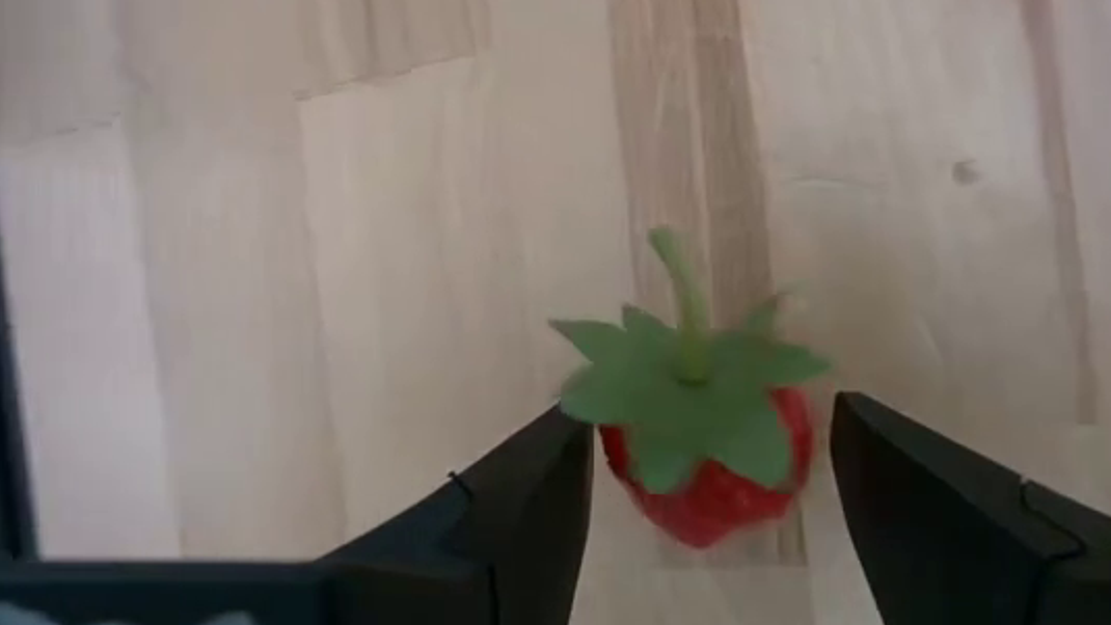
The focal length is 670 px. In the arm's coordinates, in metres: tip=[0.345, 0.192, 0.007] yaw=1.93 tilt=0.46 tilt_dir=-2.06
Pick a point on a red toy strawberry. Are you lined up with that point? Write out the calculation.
Red toy strawberry: at (696, 445)
Going straight down, the gripper lands at: (710, 420)
Error right in the picture ≈ 0.002 m
Error up in the picture ≈ -0.001 m
Picture right, in the arm's axes = (cos(yaw), sin(yaw)) = (cos(1.93), sin(1.93)) = (-0.352, 0.936)
Picture up, in the arm's axes = (-sin(yaw), cos(yaw)) = (-0.936, -0.352)
Move = error right · picture right + error up · picture up = 0.002 · (-0.352, 0.936) + (-0.001) · (-0.936, -0.352) = (0.000, 0.002) m
New position = tip + move = (0.345, 0.192) + (0.000, 0.002) = (0.345, 0.194) m
Distance to move = √(0.000² + 0.002²) = 0.002 m
Lined up (within 0.02 m)? 0.002 < 0.02, so yes
